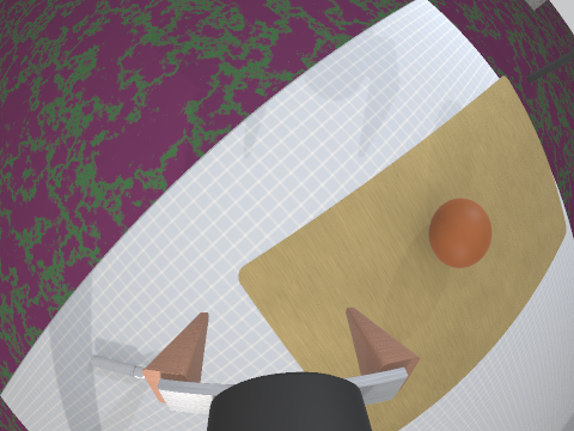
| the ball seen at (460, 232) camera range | 6.4 in. |
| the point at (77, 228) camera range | 29.1 in. |
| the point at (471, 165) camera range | 8.7 in. |
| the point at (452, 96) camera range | 8.8 in. |
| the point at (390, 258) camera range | 8.2 in. |
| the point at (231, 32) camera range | 32.5 in. |
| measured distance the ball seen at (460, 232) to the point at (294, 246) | 5.0 in. |
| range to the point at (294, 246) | 7.8 in. |
